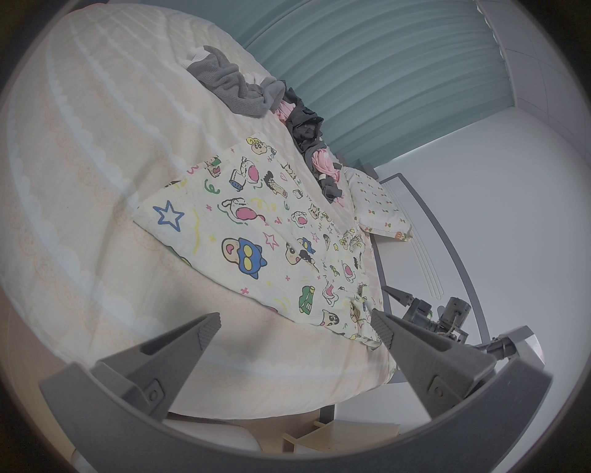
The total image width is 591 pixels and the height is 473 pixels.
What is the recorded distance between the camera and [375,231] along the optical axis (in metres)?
0.84

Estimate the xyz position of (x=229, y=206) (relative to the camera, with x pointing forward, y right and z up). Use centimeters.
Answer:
(18.3, -7.9, 3.7)

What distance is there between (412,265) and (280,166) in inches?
33.67

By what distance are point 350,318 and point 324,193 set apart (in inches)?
15.23

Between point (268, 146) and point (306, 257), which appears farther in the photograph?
point (268, 146)

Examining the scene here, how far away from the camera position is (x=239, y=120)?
0.919ft

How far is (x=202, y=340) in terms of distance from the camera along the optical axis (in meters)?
0.07

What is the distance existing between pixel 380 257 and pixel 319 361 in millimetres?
861

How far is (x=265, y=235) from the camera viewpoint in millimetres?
210

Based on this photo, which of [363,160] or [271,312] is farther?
[363,160]

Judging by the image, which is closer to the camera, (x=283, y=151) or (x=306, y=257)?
(x=306, y=257)

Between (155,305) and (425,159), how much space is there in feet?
5.98

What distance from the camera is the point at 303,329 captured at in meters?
0.21

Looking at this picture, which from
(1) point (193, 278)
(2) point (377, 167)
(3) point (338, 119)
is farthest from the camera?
(2) point (377, 167)

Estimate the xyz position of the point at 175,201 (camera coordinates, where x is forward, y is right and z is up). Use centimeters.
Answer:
(12.2, -10.7, 3.1)

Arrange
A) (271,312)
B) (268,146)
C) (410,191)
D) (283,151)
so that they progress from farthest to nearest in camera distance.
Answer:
(410,191) > (283,151) > (268,146) > (271,312)

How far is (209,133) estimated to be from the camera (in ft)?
0.66

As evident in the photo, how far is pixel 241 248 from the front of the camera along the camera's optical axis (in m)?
0.17

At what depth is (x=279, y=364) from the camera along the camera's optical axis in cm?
15.5

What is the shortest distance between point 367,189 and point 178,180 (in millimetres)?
1095

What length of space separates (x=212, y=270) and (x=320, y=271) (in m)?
0.20

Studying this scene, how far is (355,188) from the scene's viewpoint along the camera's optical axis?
98.5cm

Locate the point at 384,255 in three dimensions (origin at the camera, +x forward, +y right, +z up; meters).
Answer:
(0.900, 0.555, -0.114)
